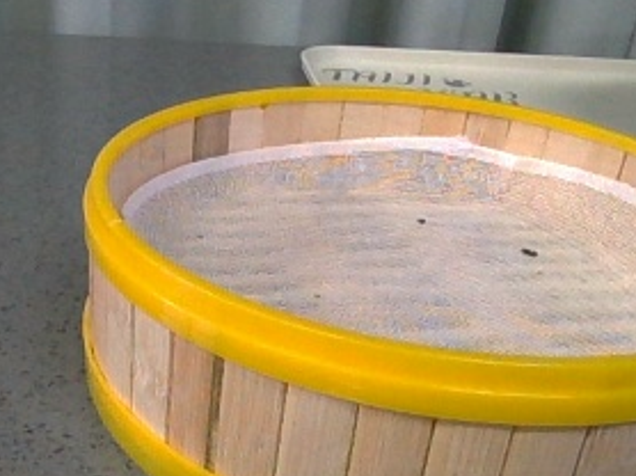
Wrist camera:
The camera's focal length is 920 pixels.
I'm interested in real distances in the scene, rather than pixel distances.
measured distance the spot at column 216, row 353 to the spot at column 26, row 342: 12.0 cm
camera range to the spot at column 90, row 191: 27.6 cm
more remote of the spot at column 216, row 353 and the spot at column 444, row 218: the spot at column 444, row 218
